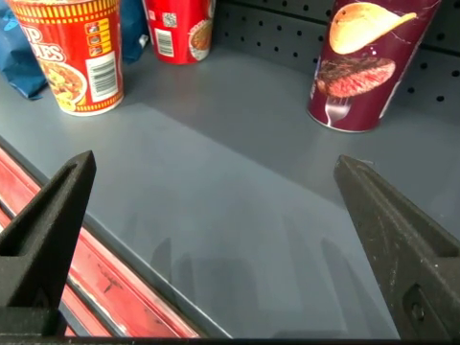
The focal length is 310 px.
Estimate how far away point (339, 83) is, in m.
0.256
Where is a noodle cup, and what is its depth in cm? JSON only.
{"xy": [69, 27], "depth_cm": 22.6}
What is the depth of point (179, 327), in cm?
16.9
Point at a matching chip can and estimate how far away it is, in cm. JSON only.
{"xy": [376, 30], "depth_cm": 21.9}
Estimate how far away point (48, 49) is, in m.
0.238
